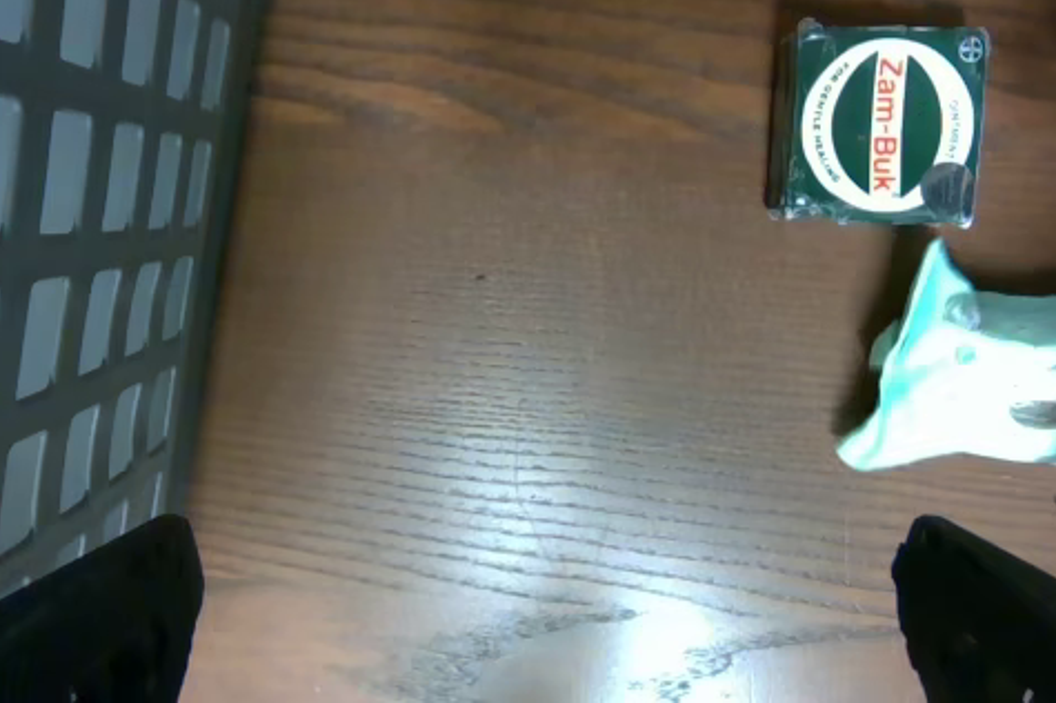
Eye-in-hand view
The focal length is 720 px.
Is the green Zam-Buk tin near (879, 105) too wide for the jaws at an opening of 3 centimetres?
Answer: yes
For reaching the pale green wipes pack, does the green Zam-Buk tin near (879, 105) go up or down in the picture?
Answer: down
If the camera stays put, does the green Zam-Buk tin near (879, 105) need to go right or left to end up horizontally centred?
Answer: left
